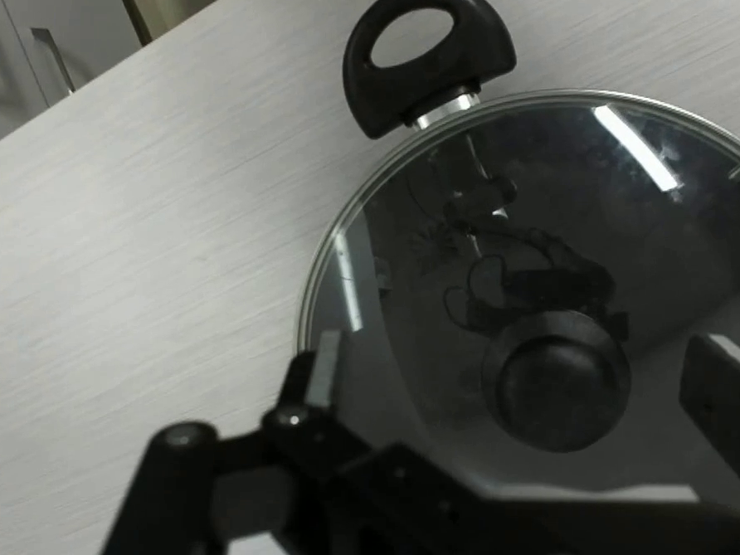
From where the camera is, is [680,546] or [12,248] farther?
[12,248]

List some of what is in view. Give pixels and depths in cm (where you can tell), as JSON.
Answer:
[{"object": "knob", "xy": [557, 392], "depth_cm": 23.0}, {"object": "lid", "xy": [615, 236]}, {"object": "pot handle", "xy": [486, 47], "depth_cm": 28.9}]

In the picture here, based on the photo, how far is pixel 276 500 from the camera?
0.114 m

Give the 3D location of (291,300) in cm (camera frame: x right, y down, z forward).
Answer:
(-5.6, 1.7, 43.9)

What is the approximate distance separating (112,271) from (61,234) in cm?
5.3

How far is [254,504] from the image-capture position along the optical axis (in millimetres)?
112

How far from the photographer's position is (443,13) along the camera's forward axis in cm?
39.5

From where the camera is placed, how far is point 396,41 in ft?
1.326

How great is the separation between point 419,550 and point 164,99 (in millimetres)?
440

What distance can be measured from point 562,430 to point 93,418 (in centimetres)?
40.0

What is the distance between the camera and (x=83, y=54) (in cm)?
109.2

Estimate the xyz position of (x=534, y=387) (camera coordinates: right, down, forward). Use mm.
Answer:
(64, 43, 233)

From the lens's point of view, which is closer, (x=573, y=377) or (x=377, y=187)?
(x=573, y=377)

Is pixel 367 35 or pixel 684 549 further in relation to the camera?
pixel 367 35

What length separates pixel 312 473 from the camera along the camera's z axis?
3.97 inches

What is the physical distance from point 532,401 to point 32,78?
1053mm

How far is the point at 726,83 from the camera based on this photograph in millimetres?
349

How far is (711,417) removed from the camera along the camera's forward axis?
0.470 ft
